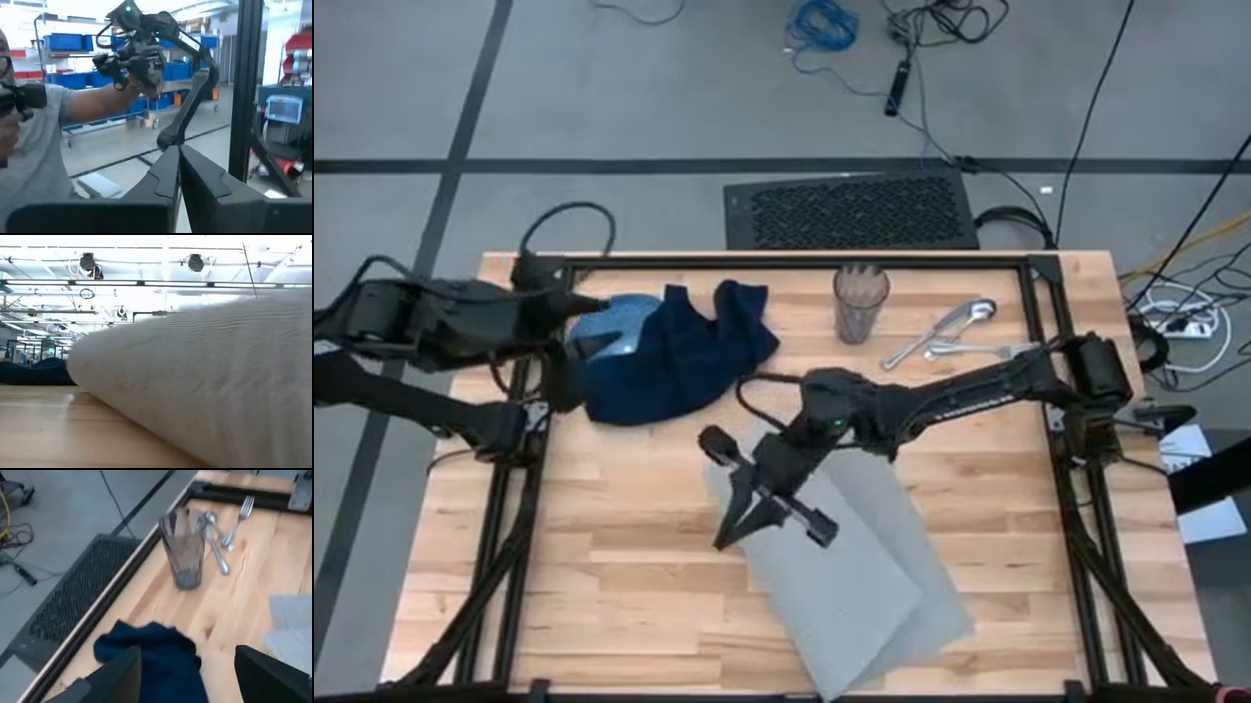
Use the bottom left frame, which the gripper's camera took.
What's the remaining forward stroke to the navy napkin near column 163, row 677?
The approach depth from the fingertips to the navy napkin near column 163, row 677 is about 24.7 cm.

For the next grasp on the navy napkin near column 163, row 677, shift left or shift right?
To center on the navy napkin near column 163, row 677, the arm must translate left.

